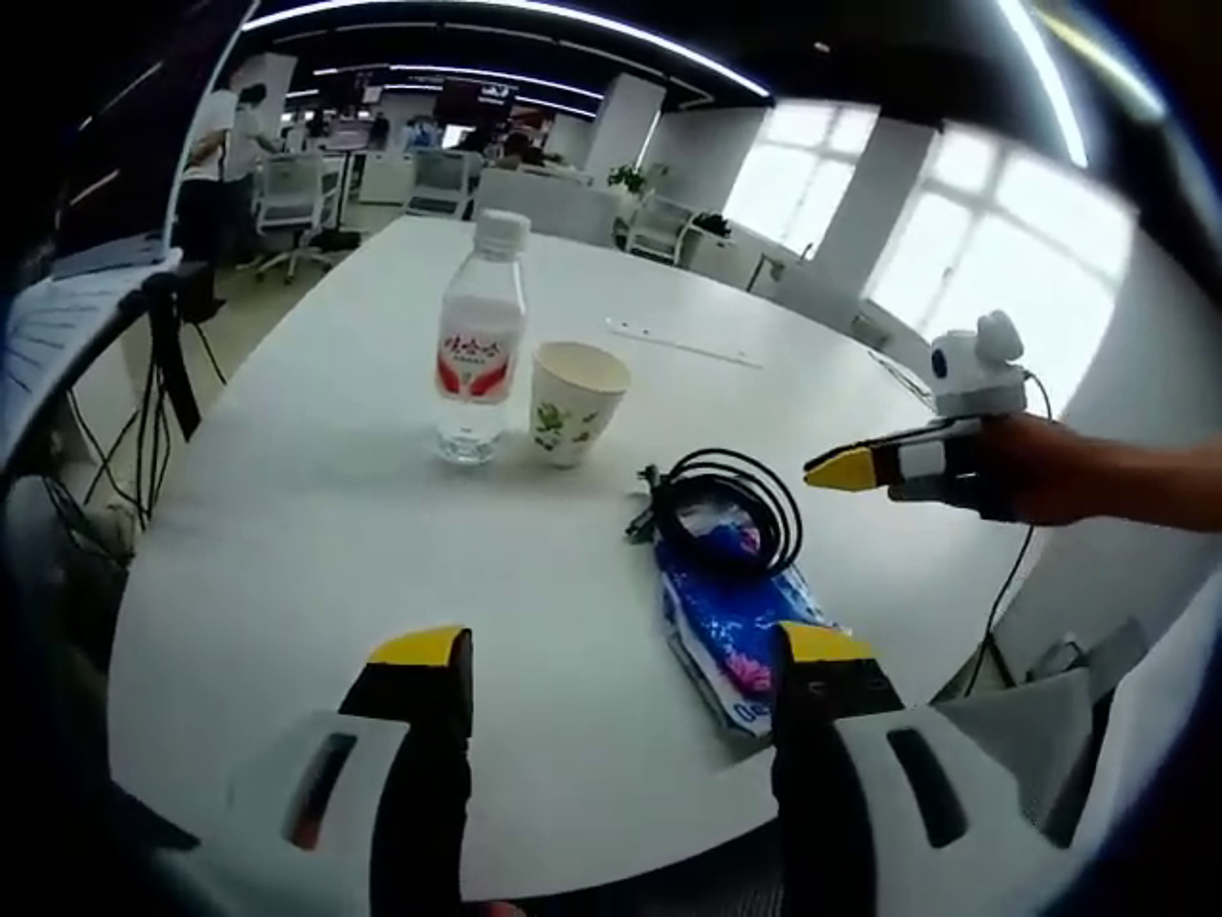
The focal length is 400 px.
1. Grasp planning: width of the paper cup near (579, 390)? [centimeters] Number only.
6.1
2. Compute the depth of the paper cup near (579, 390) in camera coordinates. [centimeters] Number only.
26.3
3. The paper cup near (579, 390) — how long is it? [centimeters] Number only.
9.6
